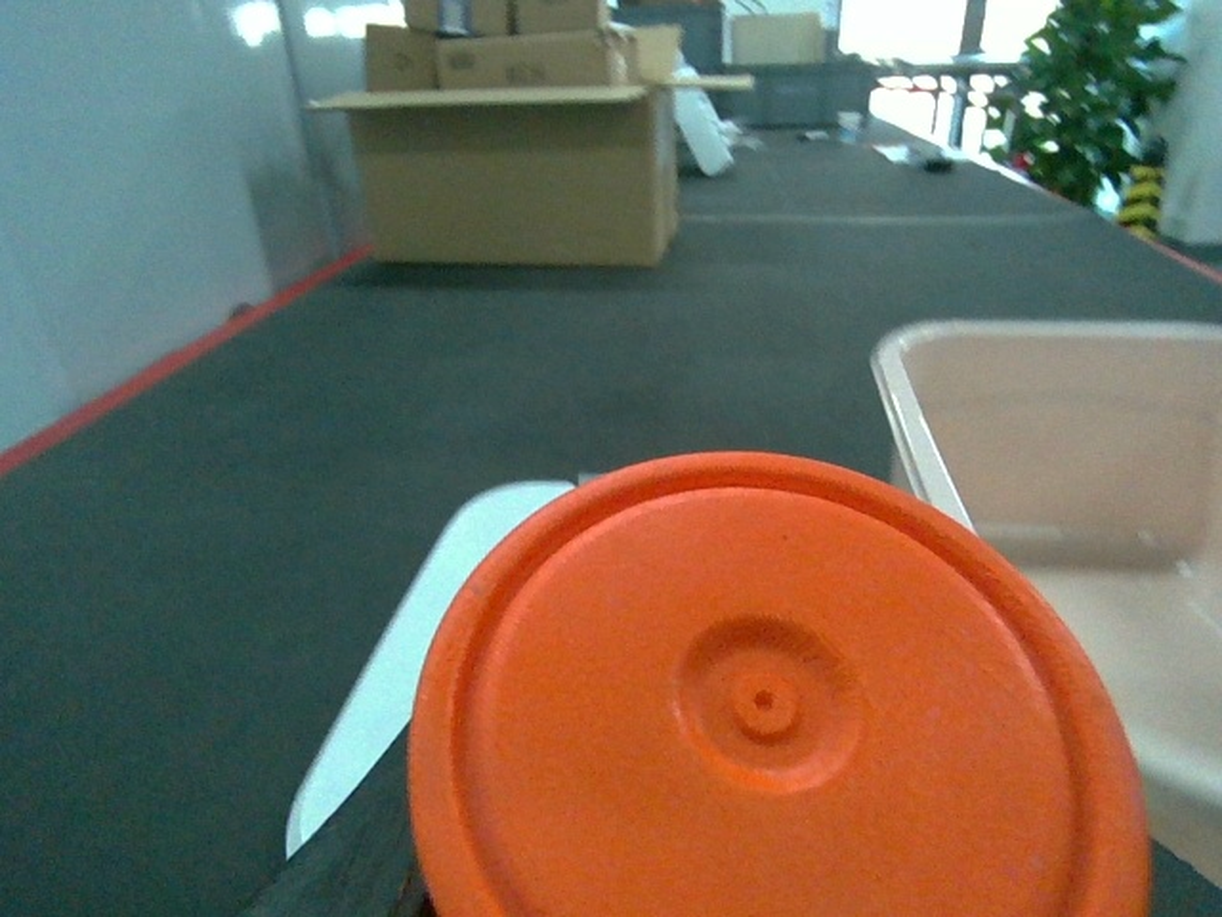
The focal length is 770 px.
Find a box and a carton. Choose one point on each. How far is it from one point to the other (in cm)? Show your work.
Box: at (401, 56), depth ≈ 112.9 cm
Carton: at (566, 58), depth ≈ 106.5 cm
Gap in the image plane ≈ 25.0 cm
Depth gap = 112.9 - 106.5 = 6.4 cm
Straight-line distance = sqrt(gap in the image plane^2 + depth gap^2) = sqrt(25.0^2 + 6.4^2) = 25.8 cm
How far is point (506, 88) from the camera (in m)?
1.103
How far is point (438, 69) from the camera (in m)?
1.123
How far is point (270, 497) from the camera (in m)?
0.616
